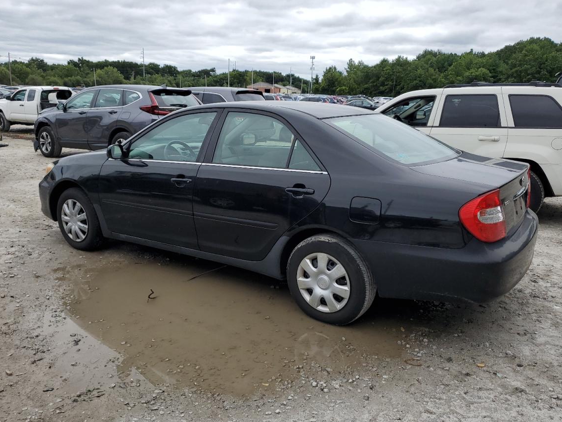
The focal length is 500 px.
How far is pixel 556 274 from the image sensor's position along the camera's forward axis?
4788 mm

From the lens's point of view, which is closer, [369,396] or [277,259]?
[369,396]

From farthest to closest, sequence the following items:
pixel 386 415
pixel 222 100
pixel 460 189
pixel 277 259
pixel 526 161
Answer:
1. pixel 222 100
2. pixel 526 161
3. pixel 277 259
4. pixel 460 189
5. pixel 386 415

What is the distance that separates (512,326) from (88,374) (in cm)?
302

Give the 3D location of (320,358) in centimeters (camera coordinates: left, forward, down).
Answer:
(-26, 331, 98)

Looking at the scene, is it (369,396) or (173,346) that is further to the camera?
(173,346)

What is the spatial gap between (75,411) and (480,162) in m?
3.38

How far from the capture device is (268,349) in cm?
343

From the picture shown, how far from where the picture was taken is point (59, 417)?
8.94 feet

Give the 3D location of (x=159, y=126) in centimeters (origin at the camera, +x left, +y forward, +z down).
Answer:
(115, 480, -80)

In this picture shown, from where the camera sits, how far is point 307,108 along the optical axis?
4275 millimetres

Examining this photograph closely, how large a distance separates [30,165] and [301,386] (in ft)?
34.6

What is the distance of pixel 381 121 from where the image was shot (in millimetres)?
4432

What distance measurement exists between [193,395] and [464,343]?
192 centimetres

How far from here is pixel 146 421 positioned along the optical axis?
106 inches

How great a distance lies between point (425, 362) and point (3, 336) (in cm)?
295

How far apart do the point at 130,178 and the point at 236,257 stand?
1.39 m

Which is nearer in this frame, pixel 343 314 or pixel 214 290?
pixel 343 314

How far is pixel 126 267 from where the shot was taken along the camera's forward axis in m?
4.98

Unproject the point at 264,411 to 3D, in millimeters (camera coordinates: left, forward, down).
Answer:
(91, 2781, 1114)

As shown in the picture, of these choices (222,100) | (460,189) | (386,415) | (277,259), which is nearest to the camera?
(386,415)

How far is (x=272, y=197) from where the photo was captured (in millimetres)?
3839

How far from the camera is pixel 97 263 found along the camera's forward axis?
508 cm
